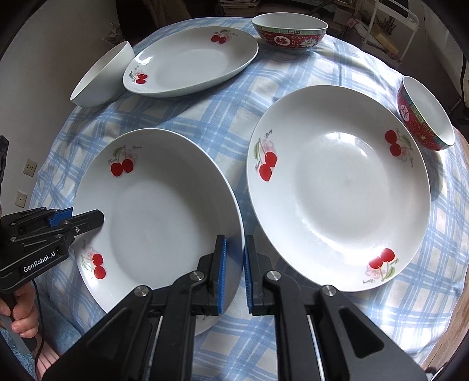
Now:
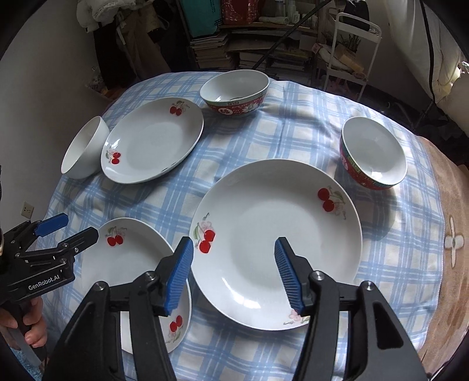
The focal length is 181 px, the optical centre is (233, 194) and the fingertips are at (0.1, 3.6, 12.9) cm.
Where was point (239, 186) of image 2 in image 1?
[306, 107]
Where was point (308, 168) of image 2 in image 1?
[378, 105]
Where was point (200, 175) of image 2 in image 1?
[257, 91]
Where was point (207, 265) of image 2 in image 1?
[267, 197]
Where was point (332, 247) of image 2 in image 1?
[400, 195]
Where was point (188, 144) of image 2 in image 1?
[237, 65]
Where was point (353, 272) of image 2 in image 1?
[422, 227]
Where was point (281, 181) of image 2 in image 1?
[350, 113]
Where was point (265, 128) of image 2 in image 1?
[322, 66]
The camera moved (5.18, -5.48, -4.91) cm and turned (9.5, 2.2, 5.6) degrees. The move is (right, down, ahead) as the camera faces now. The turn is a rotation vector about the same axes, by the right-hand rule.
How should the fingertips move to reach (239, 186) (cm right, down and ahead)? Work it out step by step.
Same point in image 1: (306, 107)
Lens distortion: too large to triangulate
Estimated depth ~ 21.5 cm
Right of the camera = (x - centre x) * depth / focal length = (239 - 233) * 21.5 / 181 = 0.7 cm
Down from the camera = (y - centre y) * depth / focal length = (186 - 194) * 21.5 / 181 = -1.0 cm
From the fingertips = (right, down, depth) - fingertips = (0.7, -1.0, 21.5) - (0.1, 3.6, 12.9) = (0.6, -4.6, 8.6) cm
Between the fingers? no
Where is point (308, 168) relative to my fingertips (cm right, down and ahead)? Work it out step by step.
Same point in image 1: (378, 105)
Lens distortion: too large to triangulate
Estimated depth ~ 19.8 cm
Right of the camera ~ 8.8 cm
Down from the camera ~ -3.1 cm
From the fingertips = (right, down, depth) - fingertips = (8.8, -3.1, 19.8) - (0.1, 3.6, 12.9) = (8.7, -6.7, 6.9) cm
Between the fingers? no
